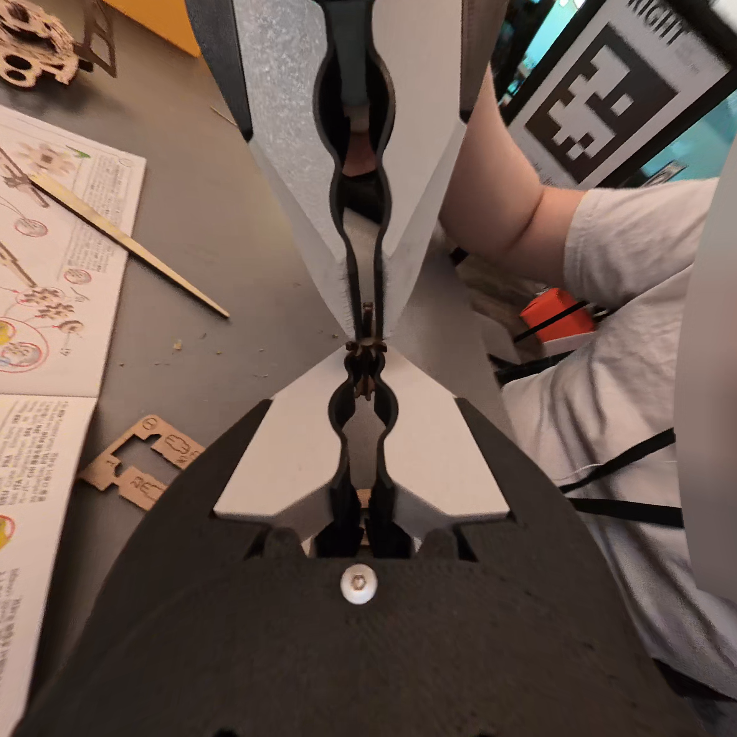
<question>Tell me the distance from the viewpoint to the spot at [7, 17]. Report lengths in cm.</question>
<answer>Close to 15.6 cm.</answer>
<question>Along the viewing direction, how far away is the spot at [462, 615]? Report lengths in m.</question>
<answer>0.047 m.</answer>
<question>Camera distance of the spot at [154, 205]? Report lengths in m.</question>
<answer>Approximately 0.177 m.</answer>
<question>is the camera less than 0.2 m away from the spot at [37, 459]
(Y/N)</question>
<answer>Y.</answer>
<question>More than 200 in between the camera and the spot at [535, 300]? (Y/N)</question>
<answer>N.</answer>
